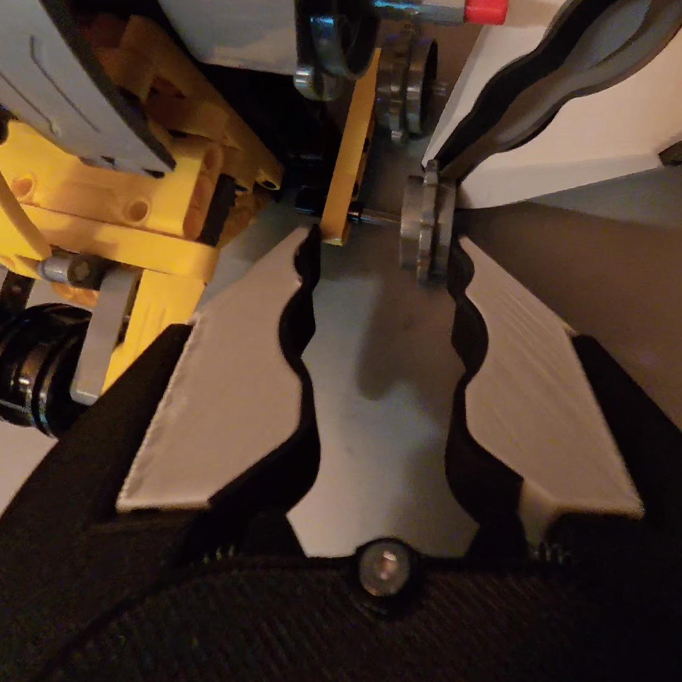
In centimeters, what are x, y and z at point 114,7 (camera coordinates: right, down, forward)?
(-4.3, -6.6, 8.5)

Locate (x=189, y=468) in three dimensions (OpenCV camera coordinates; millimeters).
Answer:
(-22, 18, 73)

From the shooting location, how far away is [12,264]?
0.103 meters

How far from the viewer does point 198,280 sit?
0.334 feet

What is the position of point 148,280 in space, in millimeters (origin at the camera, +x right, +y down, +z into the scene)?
(-41, -14, 103)

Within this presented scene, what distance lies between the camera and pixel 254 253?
6.94 inches

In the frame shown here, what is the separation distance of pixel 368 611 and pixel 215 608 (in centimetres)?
1.7

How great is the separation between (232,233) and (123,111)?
7.7 centimetres

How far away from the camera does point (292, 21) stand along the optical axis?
0.062 m

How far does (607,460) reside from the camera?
6.7 cm

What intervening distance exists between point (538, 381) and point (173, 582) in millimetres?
63

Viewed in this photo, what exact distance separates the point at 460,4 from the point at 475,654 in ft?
0.315

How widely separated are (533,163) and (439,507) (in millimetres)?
111

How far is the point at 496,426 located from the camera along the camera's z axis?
0.242ft

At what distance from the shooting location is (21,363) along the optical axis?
0.363ft

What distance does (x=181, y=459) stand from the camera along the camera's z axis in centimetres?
7.5

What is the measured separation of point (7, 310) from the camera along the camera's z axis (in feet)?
0.386
